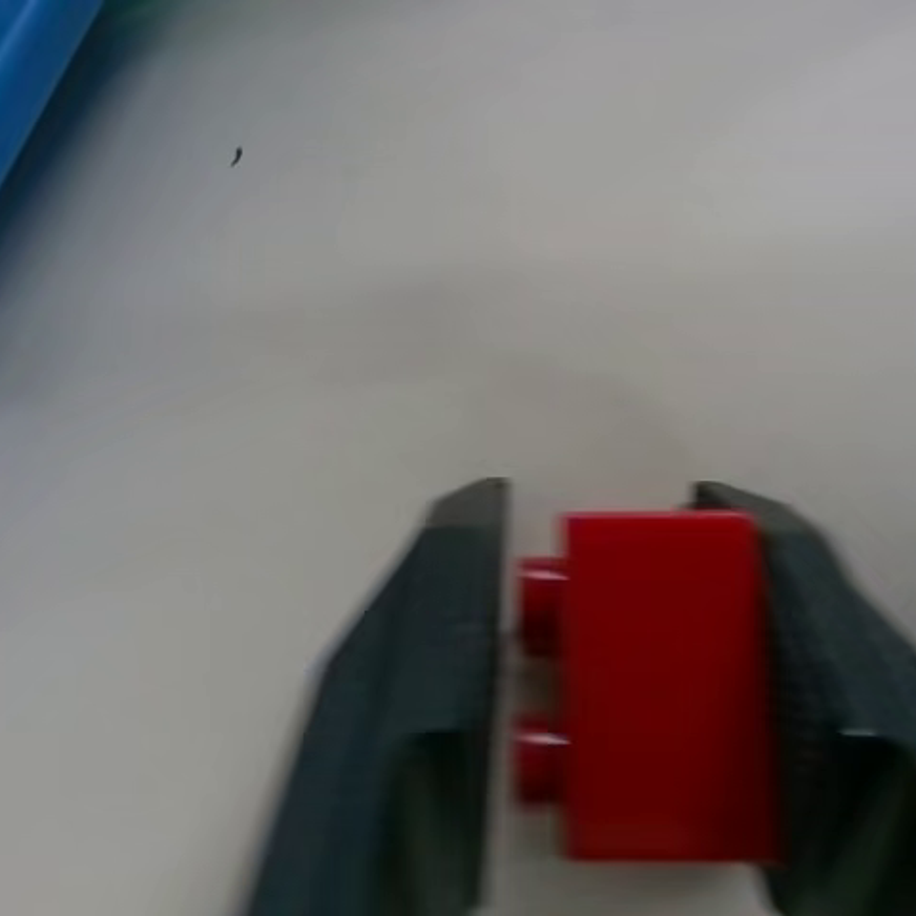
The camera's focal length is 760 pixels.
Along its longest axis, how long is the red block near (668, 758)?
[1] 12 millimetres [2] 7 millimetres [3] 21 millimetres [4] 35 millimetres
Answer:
4
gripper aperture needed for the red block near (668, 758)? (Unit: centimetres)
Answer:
2.0 centimetres
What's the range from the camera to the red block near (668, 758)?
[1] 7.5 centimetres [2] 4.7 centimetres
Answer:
1
